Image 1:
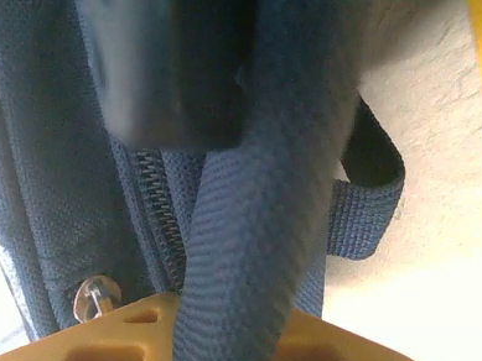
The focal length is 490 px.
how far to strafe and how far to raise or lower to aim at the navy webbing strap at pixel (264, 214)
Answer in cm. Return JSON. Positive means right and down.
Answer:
{"right_cm": 0.7, "down_cm": -4.2}
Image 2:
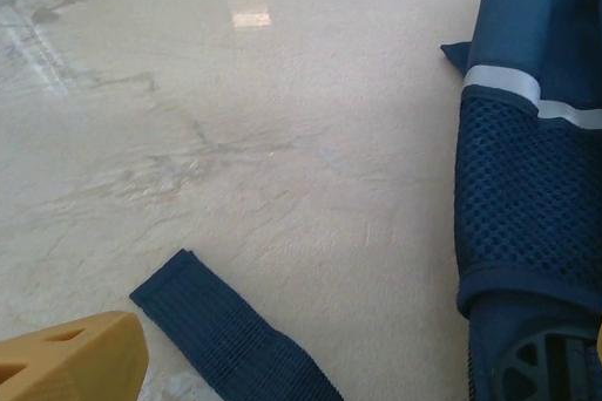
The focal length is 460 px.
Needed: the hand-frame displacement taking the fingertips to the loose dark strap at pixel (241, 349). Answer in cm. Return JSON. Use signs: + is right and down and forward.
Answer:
{"right_cm": -4.1, "down_cm": 5.0, "forward_cm": 3.7}
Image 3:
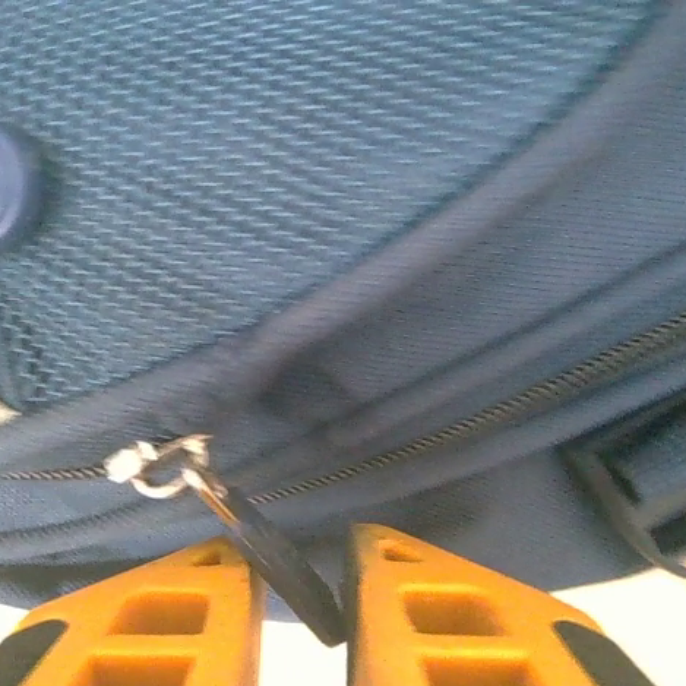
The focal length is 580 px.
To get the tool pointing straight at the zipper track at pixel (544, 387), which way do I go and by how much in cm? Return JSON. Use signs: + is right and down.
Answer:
{"right_cm": 3.6, "down_cm": -2.7}
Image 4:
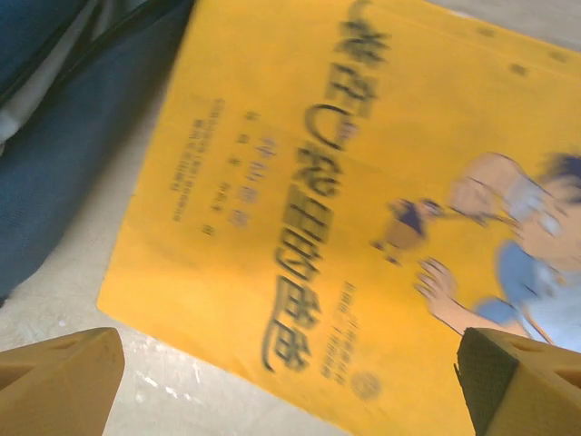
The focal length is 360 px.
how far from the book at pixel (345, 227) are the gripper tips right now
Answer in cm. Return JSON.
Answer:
{"result_cm": 4.6}
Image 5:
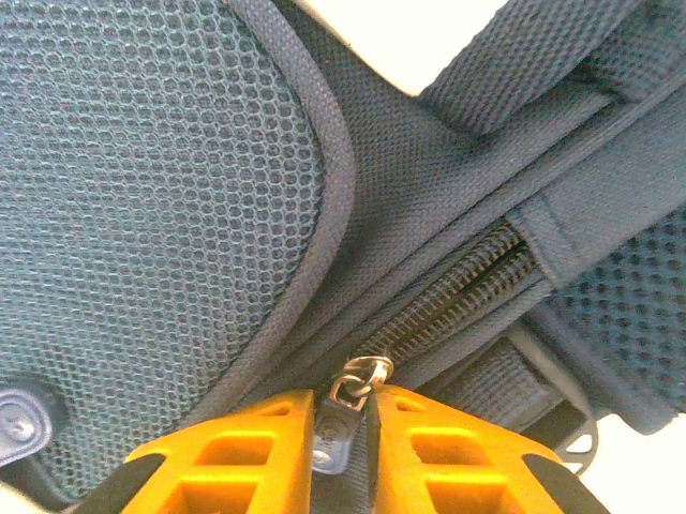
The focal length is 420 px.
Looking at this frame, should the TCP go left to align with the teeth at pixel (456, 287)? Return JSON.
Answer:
{"result": false}
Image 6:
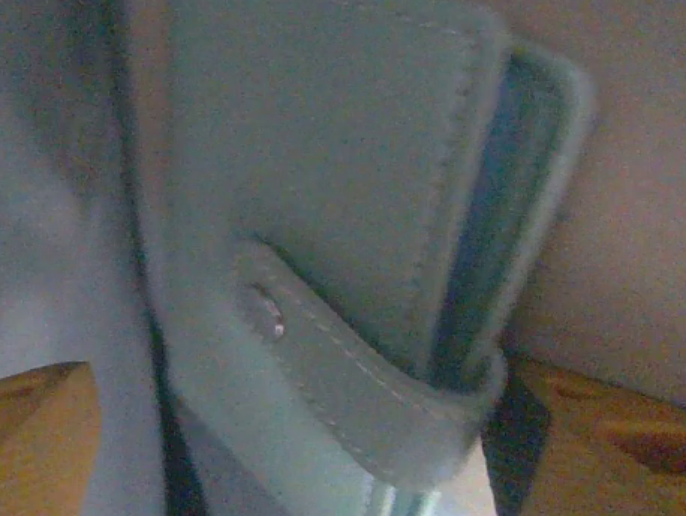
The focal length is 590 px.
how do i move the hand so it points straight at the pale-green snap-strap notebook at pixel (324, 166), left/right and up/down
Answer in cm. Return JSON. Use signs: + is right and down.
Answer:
{"right_cm": 0.4, "down_cm": -3.7}
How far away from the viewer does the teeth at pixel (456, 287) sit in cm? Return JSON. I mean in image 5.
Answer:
{"result_cm": 8.9}
